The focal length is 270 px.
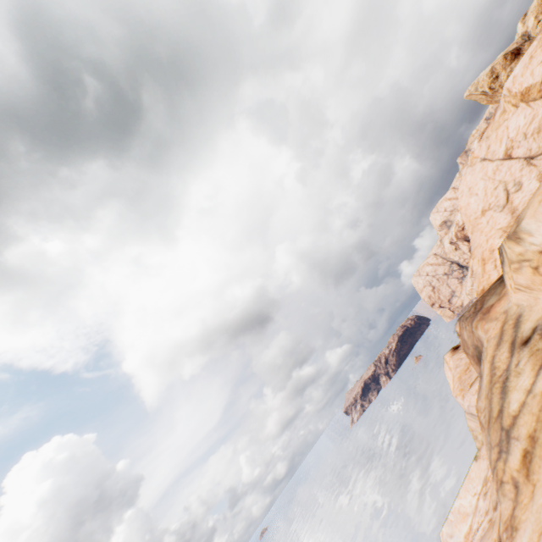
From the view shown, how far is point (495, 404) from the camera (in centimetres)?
802

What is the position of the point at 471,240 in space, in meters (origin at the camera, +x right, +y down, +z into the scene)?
(14.78, -2.28, 20.00)

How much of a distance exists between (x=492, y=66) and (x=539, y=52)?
8498cm

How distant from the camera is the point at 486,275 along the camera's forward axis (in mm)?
17672

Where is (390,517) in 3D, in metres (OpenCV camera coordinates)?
(28.47, 58.64, 64.38)

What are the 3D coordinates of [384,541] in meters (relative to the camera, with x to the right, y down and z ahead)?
(25.14, 60.16, 60.25)

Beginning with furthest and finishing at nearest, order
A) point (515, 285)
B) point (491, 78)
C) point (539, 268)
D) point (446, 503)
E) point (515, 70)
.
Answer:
point (491, 78)
point (446, 503)
point (515, 70)
point (515, 285)
point (539, 268)

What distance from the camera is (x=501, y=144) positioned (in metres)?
17.7

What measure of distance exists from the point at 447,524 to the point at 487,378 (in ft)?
39.6

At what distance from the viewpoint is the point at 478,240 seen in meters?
18.8

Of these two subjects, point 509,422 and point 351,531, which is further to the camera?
point 351,531

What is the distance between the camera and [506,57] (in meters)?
68.7

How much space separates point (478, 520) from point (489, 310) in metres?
9.97

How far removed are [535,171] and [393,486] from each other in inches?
3524

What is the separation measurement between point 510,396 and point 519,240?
4.37 metres

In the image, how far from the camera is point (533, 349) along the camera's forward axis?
24.6 feet

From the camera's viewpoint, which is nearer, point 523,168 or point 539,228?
point 539,228

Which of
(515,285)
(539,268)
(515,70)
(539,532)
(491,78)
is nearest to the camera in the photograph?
(539,532)

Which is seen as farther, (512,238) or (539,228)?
(512,238)

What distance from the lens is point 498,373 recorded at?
8.49m

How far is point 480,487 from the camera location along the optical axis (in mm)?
13656

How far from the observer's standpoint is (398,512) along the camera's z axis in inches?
2472

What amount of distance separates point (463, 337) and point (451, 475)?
6168 cm
